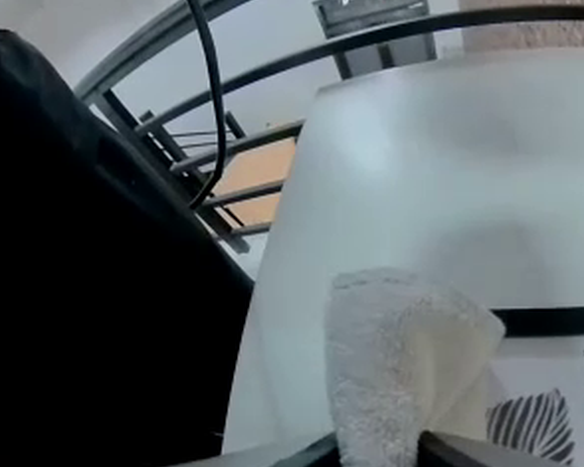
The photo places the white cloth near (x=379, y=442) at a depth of 77 millimeters.
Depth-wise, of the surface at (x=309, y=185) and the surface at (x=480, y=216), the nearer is the surface at (x=480, y=216).
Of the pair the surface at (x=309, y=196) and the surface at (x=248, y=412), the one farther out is the surface at (x=309, y=196).
